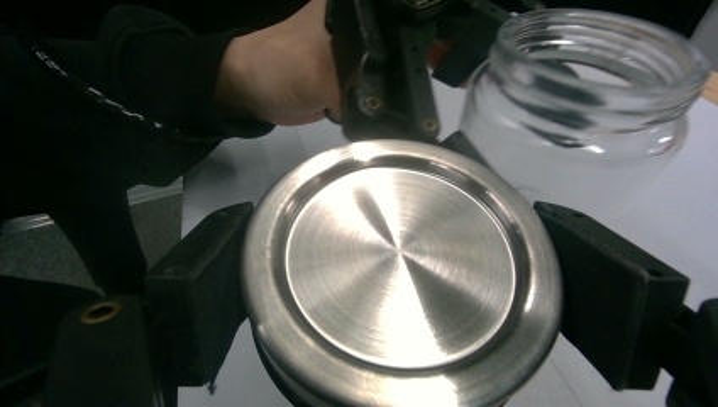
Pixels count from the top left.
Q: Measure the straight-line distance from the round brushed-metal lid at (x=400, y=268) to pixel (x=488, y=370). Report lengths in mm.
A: ~23 mm
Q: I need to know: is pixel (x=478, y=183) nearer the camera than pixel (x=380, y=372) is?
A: No
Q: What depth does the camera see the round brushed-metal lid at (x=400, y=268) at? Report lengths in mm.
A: That's 74 mm.
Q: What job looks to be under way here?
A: It looks like a jar is being opened or closed.
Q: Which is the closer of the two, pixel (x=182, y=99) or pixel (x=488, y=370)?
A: Pixel (x=488, y=370) is nearer.
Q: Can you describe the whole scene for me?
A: A round brushed-metal lid sits between two black gripper jaws in the foreground. Behind it, an open clear glass jar stands on a white surface at the right. At the upper left, a person in dark sleeves has a hand by some black equipment.
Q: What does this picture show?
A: A round, shiny metal lid is held between black gripper jaws, with an open clear glass jar behind it on a white surface.
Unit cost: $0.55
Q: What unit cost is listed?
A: $0.55 per unit
